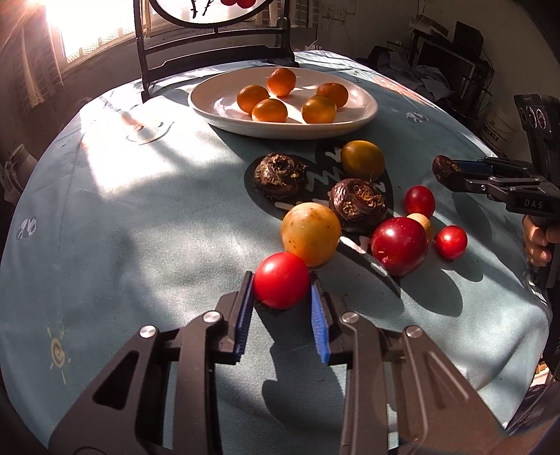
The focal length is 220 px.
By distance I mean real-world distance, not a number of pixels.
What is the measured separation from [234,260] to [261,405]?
9.2cm

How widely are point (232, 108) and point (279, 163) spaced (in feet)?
0.50

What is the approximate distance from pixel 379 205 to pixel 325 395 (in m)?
0.13

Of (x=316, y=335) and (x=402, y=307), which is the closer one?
(x=316, y=335)

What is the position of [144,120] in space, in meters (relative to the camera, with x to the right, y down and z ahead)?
(-0.206, -0.153, 0.252)

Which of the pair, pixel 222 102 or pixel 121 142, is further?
pixel 222 102

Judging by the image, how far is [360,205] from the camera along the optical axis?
0.469 feet

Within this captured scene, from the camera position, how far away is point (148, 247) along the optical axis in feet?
0.45

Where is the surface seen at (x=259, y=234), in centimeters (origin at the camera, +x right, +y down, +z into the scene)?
(-1.5, 0.9, 15.2)

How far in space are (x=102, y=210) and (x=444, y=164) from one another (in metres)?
0.33

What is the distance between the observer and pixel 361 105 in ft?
0.88

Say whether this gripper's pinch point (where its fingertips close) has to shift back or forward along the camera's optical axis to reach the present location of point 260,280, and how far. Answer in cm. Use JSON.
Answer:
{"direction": "back", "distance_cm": 2.2}

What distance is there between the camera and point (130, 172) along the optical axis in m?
0.18

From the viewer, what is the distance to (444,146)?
0.815 ft

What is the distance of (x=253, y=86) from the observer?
222 mm

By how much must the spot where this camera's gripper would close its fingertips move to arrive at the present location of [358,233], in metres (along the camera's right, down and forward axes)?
(0.060, -0.026, 0.025)

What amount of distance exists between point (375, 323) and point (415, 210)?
0.326 ft

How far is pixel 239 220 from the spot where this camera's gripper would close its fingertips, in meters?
0.06

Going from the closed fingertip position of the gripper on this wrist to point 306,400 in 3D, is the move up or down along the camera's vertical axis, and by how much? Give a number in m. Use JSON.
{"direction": "down", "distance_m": 0.061}

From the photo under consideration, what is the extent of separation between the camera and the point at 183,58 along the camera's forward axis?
34.2 cm

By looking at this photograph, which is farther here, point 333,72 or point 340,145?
point 333,72

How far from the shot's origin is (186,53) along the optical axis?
708mm

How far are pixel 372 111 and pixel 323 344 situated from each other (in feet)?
0.85

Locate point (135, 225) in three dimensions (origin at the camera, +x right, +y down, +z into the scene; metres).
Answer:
(-0.118, 0.002, 0.146)

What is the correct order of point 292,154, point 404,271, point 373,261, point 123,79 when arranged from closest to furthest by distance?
point 404,271 < point 373,261 < point 292,154 < point 123,79

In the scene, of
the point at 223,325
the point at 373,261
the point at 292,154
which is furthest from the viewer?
the point at 292,154

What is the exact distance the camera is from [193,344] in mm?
61
